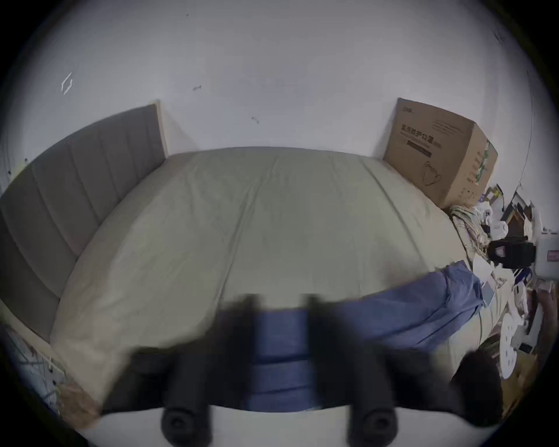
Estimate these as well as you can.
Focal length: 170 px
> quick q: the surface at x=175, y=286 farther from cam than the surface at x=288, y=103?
No
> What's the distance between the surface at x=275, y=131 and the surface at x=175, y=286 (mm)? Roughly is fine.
916 millimetres
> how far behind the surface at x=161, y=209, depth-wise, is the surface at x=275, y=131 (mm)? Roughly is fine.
435 millimetres
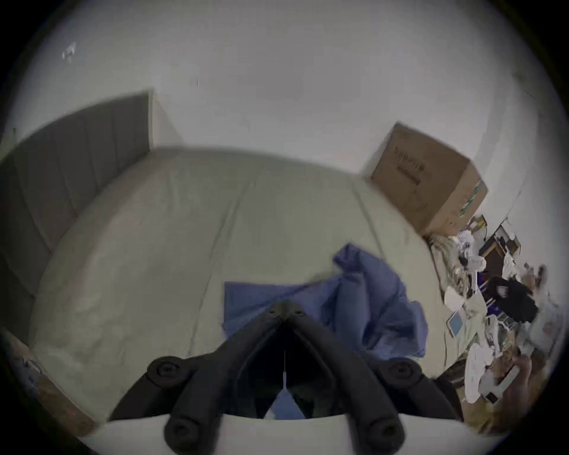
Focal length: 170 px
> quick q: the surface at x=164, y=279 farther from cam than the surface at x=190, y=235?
No
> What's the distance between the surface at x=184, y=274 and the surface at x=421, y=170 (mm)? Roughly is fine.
1129 millimetres
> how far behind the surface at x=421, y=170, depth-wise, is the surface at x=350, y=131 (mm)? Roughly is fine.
174 millimetres
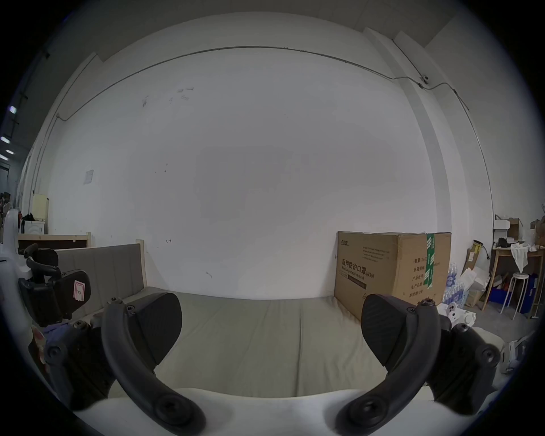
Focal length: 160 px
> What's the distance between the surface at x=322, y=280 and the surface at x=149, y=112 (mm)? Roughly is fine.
2235 millimetres
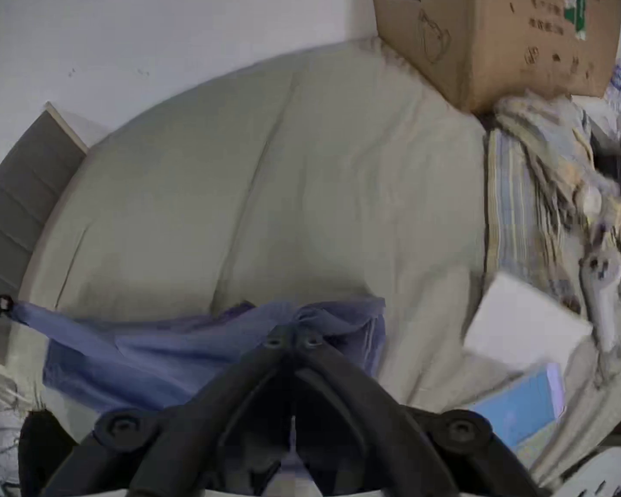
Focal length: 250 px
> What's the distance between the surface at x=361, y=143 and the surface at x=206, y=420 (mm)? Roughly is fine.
401 millimetres
